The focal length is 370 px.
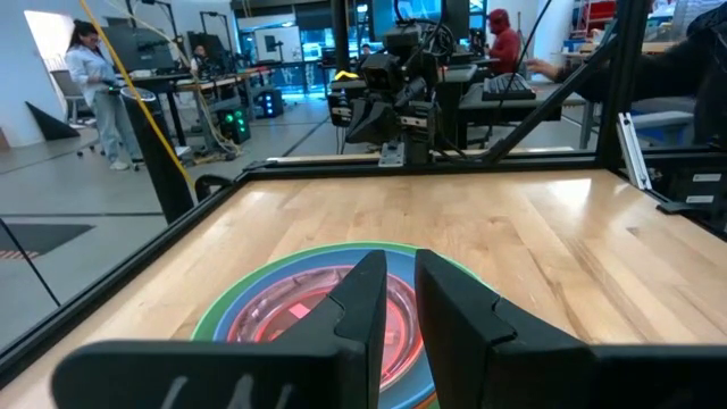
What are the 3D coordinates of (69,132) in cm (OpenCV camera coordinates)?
(-452.6, -115.8, 554.4)

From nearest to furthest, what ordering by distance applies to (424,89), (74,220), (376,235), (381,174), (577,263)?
(577,263) → (376,235) → (424,89) → (381,174) → (74,220)

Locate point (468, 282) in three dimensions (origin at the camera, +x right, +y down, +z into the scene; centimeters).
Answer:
(2.3, 1.6, 8.1)

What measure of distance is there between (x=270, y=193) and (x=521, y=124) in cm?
50.0

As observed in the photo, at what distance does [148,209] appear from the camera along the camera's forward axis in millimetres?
3176

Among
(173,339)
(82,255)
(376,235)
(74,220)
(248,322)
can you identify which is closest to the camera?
(248,322)

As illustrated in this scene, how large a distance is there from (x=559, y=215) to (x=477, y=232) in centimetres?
13.4

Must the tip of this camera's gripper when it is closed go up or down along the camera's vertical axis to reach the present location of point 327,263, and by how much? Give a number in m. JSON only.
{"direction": "down", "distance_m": 0.036}

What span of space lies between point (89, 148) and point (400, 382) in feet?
21.58

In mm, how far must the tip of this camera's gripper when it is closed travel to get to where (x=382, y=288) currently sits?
29

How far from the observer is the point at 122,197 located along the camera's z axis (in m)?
3.51

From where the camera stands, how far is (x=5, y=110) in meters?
5.12

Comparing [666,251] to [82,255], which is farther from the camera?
[82,255]

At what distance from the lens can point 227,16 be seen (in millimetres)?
4828

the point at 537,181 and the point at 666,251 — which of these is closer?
the point at 666,251

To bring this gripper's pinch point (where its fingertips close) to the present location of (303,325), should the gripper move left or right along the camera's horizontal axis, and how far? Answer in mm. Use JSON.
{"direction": "left", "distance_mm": 21}

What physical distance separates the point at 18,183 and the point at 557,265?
18.696 ft

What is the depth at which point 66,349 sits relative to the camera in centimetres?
33.8

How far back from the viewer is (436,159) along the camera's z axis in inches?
30.94

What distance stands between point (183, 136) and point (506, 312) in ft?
17.86

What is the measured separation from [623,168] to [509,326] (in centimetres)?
77.6

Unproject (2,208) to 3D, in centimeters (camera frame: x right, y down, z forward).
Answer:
(-342.1, 0.2, 342.6)

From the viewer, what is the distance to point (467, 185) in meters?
0.68

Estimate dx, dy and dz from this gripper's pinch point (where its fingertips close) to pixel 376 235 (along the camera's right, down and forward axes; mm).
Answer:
(4, 20, 410)

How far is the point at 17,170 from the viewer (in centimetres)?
466.5

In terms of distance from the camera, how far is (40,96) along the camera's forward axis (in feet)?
17.39

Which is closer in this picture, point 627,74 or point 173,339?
point 173,339
